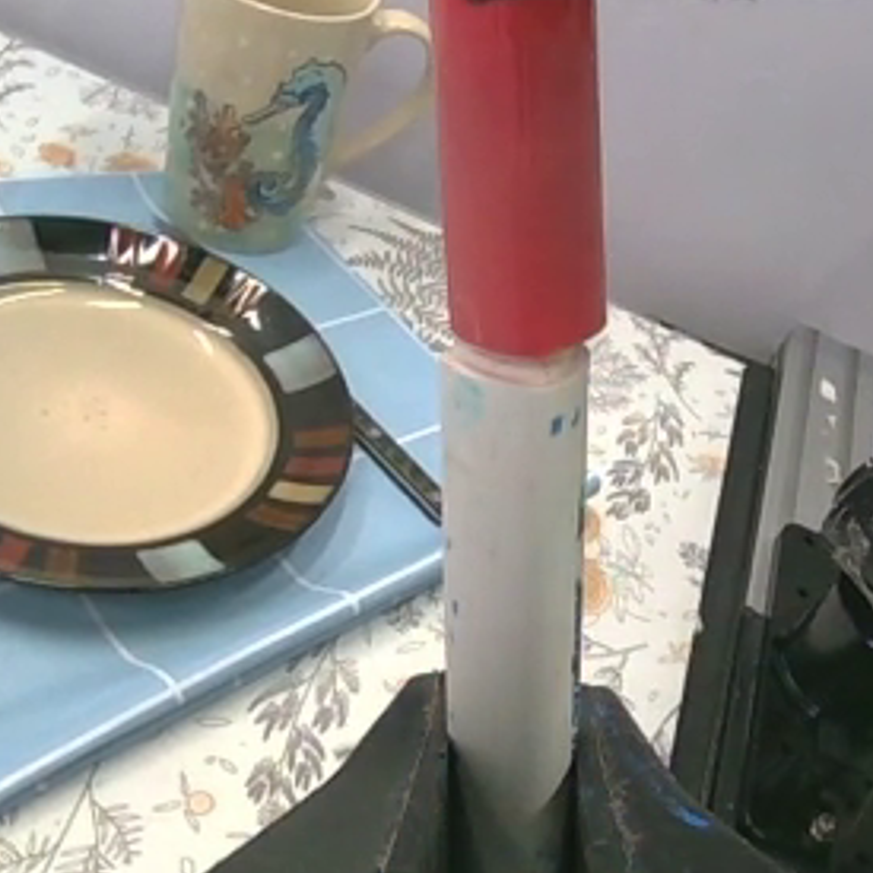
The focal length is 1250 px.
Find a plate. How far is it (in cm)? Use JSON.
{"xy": [58, 401], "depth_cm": 52.8}
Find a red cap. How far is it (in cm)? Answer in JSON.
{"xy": [519, 55], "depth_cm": 8.6}
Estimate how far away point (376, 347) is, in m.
0.637
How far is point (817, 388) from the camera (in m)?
0.760
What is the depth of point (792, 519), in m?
0.670
